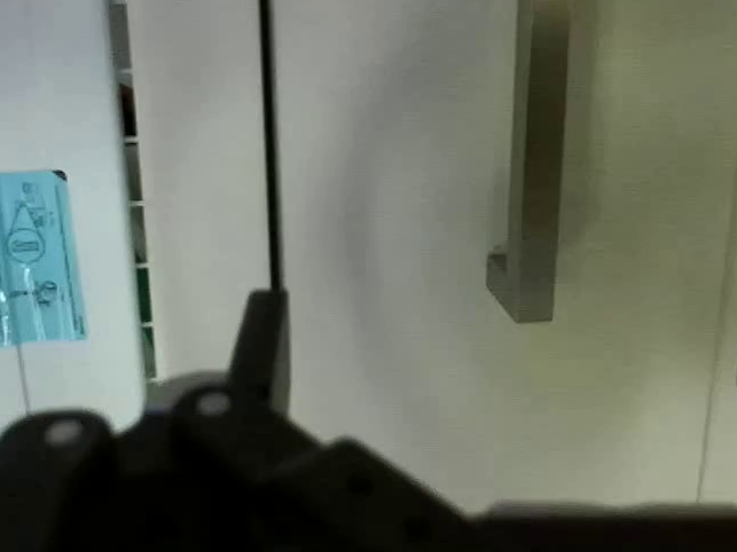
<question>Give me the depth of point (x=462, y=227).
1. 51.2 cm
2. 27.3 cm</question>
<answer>2. 27.3 cm</answer>
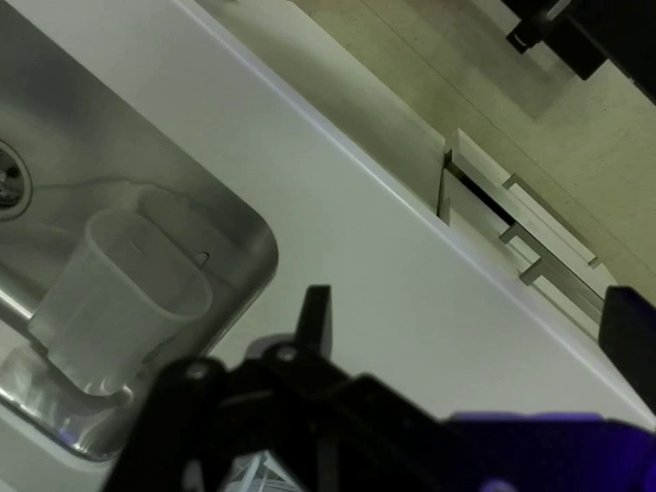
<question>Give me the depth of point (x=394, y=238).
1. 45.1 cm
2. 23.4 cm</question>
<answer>1. 45.1 cm</answer>
